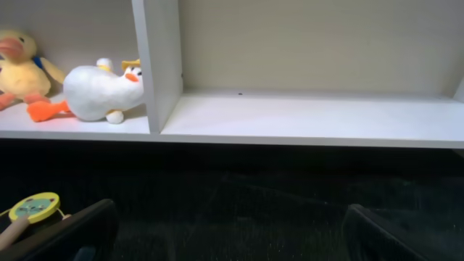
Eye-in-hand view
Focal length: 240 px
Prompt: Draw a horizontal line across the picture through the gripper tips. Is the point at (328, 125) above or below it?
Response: above

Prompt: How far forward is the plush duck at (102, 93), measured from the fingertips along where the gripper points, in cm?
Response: 22 cm

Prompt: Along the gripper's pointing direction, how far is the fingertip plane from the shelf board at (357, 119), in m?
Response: 0.25 m

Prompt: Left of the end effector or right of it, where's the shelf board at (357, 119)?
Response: right

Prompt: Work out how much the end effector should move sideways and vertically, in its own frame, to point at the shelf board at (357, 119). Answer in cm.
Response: 19 cm right / 8 cm down

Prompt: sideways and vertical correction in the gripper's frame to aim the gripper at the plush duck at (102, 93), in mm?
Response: 175 mm left / 29 mm down

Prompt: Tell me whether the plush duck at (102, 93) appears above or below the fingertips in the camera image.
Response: above

